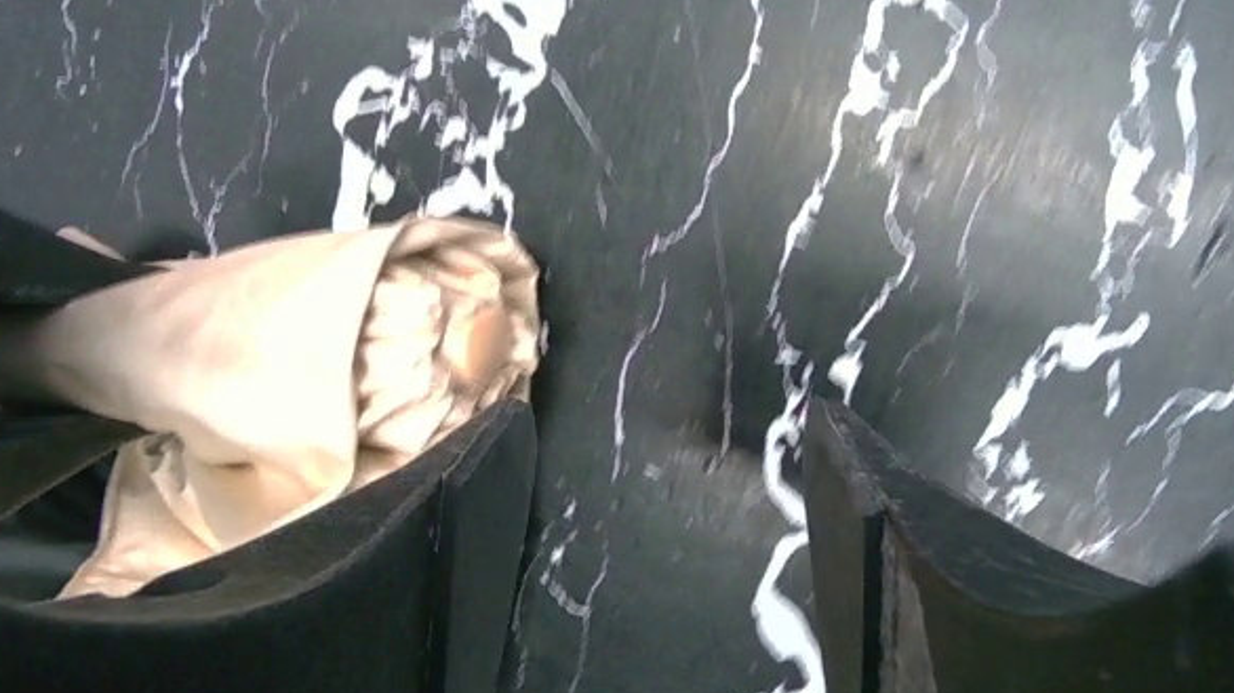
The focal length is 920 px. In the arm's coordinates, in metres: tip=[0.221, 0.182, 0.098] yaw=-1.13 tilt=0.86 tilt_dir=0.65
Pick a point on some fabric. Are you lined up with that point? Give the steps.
Fabric: at (297, 354)
Where the gripper would land, going straight down: (752, 366)
Error right in the picture ~ -0.080 m
Error up in the picture ~ 0.007 m
Picture right, in the arm's axes = (cos(yaw), sin(yaw)) = (cos(-1.13), sin(-1.13)) = (0.427, -0.904)
Picture up, in the arm's axes = (-sin(yaw), cos(yaw)) = (0.904, 0.427)
Move = error right * picture right + error up * picture up = -0.080 * (0.427, -0.904) + 0.007 * (0.904, 0.427) = (-0.028, 0.075) m
Target = tip + move = (0.221, 0.182) + (-0.028, 0.075) = (0.193, 0.257) m
Length of the move = sqrt((-0.028)**2 + 0.075**2) = 0.080 m
Lined up (within 0.02 m)? 0.080 >= 0.02, so no
